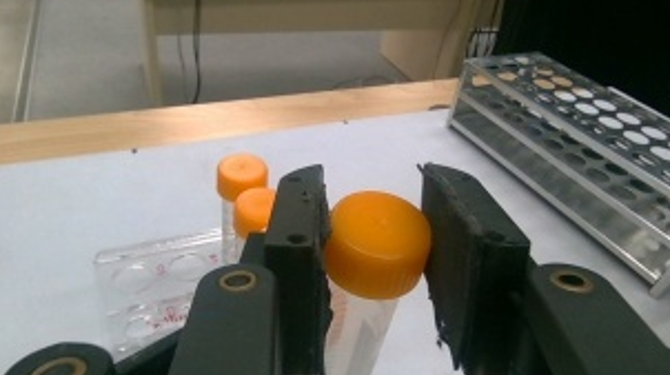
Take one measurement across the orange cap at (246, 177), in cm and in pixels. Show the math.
True size: about 1.9 cm
Edge pixels: (218, 177), (267, 177)
Size in pixels = 267 - 218 = 49 px
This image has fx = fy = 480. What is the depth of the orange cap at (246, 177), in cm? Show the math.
Distance = focal length * true size / size in pixels = 480 * 1.9 / 49 = 18.6 cm
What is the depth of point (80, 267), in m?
0.300
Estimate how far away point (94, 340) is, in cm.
26.1
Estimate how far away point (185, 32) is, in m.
1.486
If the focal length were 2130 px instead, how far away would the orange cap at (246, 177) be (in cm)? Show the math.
Distance = focal length * true size / size in pixels = 2130 * 1.9 / 49 = 82.6 cm
